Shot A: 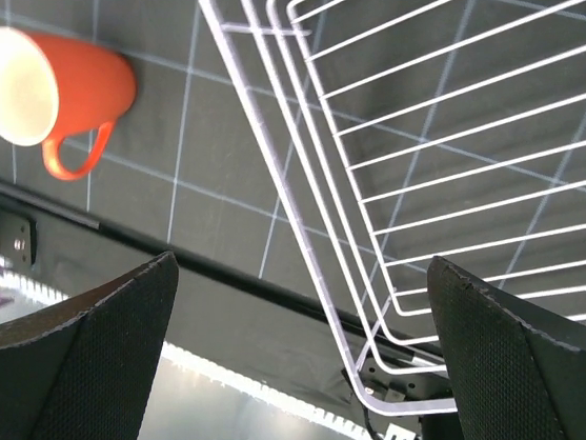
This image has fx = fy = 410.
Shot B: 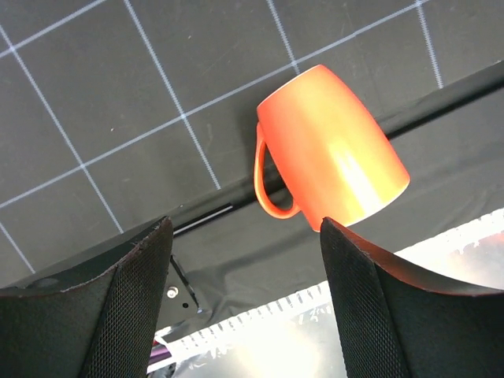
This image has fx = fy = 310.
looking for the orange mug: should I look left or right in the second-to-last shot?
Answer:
left
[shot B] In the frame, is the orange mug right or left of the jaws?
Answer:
right
